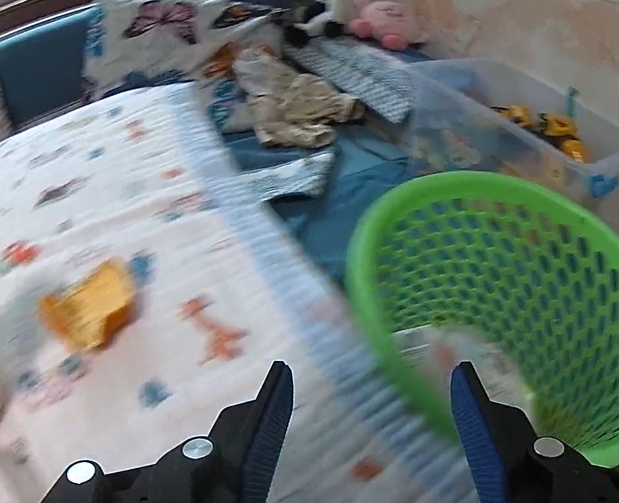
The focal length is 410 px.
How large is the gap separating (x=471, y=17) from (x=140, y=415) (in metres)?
1.098

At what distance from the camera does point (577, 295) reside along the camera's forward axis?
334 mm

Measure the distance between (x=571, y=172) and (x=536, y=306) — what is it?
0.314 meters

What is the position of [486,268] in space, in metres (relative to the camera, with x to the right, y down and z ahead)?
(0.183, 0.017, 0.396)

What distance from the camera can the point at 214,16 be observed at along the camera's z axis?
39.68 inches

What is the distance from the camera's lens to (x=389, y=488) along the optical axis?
16.4 centimetres

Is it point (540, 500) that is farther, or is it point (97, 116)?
point (97, 116)

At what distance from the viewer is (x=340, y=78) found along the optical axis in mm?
1054

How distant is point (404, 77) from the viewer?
0.891 meters

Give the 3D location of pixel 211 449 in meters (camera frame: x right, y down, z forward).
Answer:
(-0.021, 0.039, 0.074)

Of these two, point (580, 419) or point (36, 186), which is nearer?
point (580, 419)

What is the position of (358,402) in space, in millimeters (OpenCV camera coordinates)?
(24, 77, 197)

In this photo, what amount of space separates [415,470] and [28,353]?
0.775ft

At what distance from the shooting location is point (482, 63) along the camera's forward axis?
86.3 centimetres

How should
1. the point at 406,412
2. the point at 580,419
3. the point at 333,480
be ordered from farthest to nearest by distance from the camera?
the point at 580,419, the point at 406,412, the point at 333,480

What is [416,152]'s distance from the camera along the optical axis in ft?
2.797

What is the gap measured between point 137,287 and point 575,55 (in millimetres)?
925

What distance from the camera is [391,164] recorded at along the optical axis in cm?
92.0

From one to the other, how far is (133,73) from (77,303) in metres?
0.948

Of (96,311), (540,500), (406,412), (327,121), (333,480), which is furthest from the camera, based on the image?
(327,121)

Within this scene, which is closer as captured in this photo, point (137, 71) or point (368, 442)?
point (368, 442)

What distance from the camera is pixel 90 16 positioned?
884 mm

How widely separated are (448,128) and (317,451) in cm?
70.4
